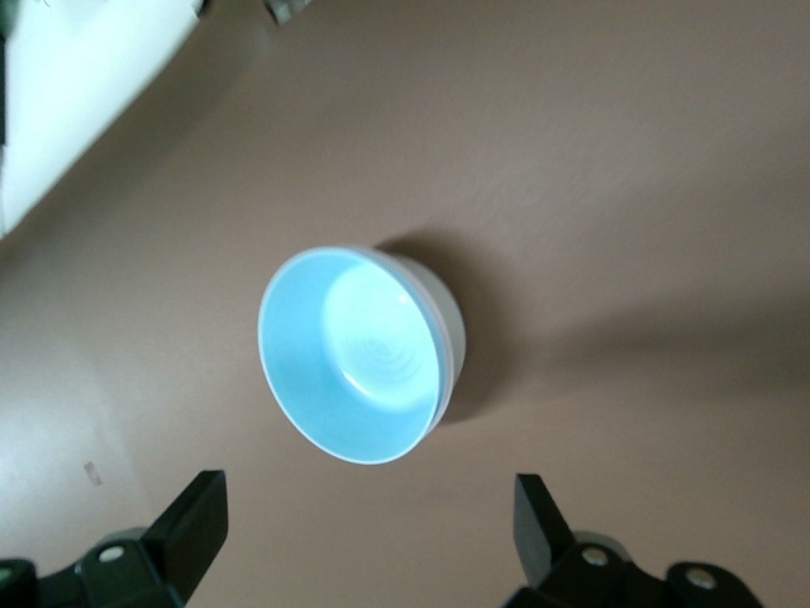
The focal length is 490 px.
The range from the camera to the light blue bowl is 0.308 metres.
In reality, the light blue bowl is 0.119 metres wide.
